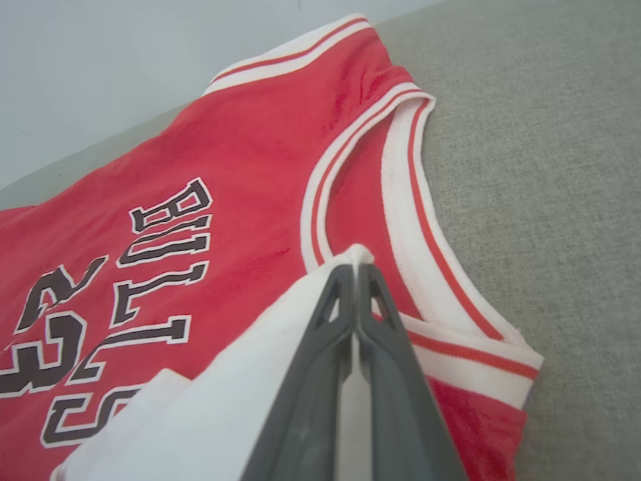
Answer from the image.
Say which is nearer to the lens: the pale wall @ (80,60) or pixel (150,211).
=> Pixel (150,211), it seems.
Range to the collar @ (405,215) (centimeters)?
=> Somewhere near 14.7 centimeters.
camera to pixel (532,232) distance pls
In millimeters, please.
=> 123 millimeters.
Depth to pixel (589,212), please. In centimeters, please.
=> About 11.6 centimeters.
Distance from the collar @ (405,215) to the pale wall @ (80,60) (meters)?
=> Estimated: 0.574 meters.
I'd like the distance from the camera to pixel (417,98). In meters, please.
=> 0.185 meters or so.
